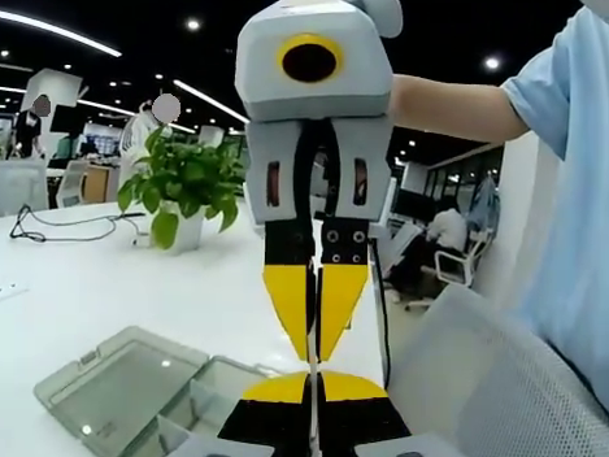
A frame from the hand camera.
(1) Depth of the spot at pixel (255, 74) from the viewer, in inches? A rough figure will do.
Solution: about 4 in
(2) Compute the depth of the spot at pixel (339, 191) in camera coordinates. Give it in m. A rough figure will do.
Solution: about 0.13 m
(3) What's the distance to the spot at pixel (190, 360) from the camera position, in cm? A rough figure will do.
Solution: about 24 cm
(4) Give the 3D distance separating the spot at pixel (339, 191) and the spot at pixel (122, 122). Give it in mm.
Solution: about 5668 mm
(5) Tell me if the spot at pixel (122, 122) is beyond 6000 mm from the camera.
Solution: no
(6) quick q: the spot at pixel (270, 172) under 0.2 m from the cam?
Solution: yes
